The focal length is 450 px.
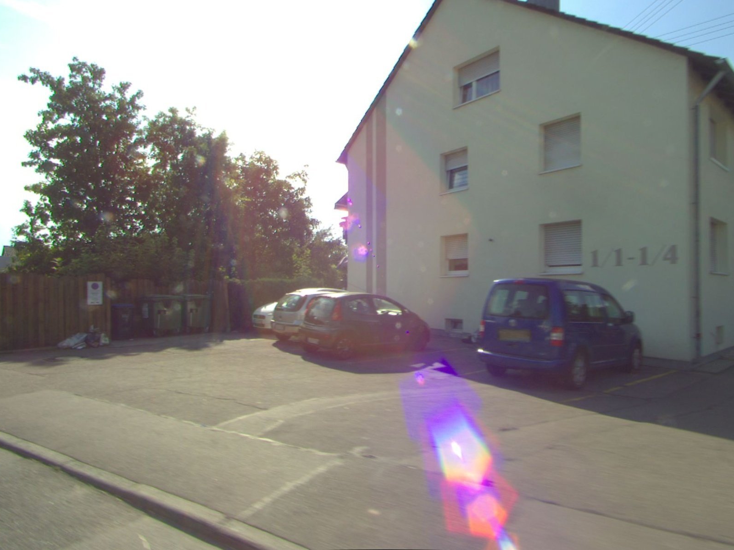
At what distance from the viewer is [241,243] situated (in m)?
25.8

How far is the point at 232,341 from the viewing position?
13291 millimetres

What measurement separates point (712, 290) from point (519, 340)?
6.64m

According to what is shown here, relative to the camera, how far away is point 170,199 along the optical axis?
23650 mm

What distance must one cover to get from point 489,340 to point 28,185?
76.3ft

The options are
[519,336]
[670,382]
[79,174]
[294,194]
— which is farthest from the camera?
[294,194]

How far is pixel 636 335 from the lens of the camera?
933cm

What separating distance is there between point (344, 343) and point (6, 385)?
19.4 ft

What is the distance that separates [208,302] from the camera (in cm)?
1592

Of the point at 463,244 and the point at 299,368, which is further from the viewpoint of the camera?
the point at 463,244

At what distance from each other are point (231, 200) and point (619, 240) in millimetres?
18738

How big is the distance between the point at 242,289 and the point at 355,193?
6.07m

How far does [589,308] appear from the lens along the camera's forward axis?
7862 millimetres

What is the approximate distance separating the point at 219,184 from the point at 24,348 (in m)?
16.0

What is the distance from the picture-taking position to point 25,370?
8.42m

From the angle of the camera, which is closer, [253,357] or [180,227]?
[253,357]

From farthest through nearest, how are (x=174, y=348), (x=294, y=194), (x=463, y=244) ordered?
1. (x=294, y=194)
2. (x=463, y=244)
3. (x=174, y=348)

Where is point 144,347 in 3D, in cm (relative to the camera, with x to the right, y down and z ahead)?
(-602, 189, 1239)

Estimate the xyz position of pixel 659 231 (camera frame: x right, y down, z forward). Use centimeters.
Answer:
(665, -95, 1002)

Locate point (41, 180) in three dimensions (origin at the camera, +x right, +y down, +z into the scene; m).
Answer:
(-17.17, -4.81, 24.56)

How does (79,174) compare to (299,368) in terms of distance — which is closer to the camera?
(299,368)

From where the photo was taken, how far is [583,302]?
7.67 metres

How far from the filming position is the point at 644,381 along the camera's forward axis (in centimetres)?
862
